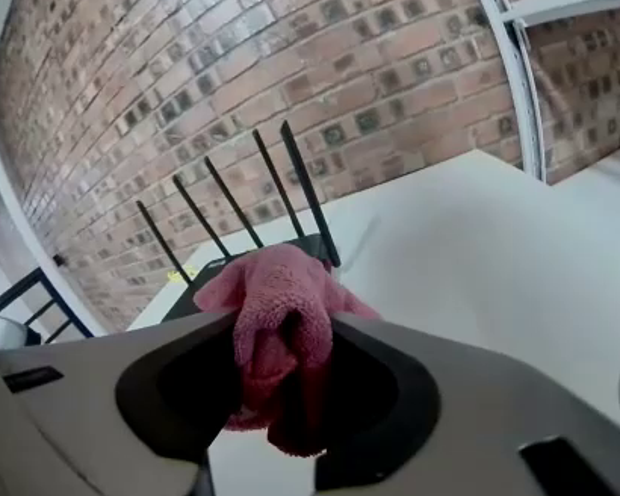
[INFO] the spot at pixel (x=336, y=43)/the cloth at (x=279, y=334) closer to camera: The cloth at (x=279, y=334).
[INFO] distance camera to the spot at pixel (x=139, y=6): 11.4 in.
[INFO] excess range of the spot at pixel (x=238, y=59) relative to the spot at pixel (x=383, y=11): 3.4 in.
